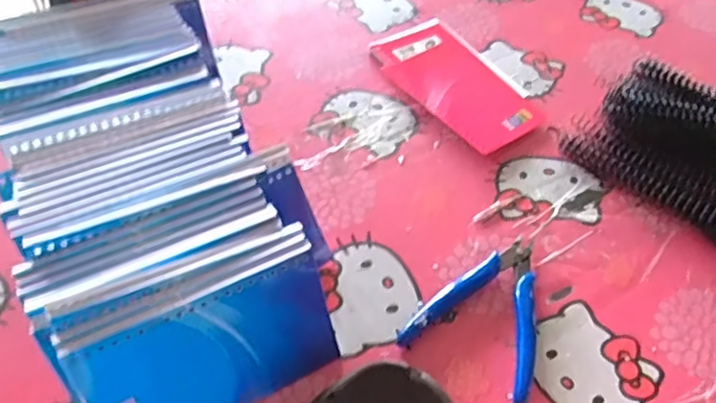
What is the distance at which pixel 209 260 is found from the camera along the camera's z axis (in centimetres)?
33.9

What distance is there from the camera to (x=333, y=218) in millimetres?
451

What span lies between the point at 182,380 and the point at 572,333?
239 mm

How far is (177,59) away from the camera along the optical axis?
446 mm

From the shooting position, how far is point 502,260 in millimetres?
423

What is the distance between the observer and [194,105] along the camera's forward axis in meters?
0.42

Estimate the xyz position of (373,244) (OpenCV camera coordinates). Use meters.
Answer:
(0.012, 0.030, 0.437)

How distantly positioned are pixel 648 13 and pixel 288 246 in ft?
1.62

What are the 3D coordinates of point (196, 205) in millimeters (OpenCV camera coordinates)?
(-91, 3, 362)

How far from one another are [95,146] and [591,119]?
37.8 centimetres

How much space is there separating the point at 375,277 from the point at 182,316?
138mm

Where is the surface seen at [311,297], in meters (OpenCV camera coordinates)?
(-0.025, 0.055, 0.358)

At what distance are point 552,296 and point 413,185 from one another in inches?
5.21

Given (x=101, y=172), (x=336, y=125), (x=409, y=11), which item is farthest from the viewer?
(x=409, y=11)

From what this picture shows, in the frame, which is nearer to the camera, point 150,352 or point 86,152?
point 150,352

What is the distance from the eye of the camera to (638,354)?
38.5 centimetres

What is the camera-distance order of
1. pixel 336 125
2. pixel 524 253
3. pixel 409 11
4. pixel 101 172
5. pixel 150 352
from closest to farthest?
pixel 150 352 → pixel 101 172 → pixel 524 253 → pixel 336 125 → pixel 409 11

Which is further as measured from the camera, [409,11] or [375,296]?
[409,11]

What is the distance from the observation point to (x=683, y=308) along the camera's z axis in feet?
1.34

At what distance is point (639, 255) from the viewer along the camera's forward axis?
43.0 centimetres

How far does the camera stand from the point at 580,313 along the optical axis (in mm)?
403

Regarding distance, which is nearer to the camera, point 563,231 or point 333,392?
point 333,392

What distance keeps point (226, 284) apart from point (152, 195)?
0.08m
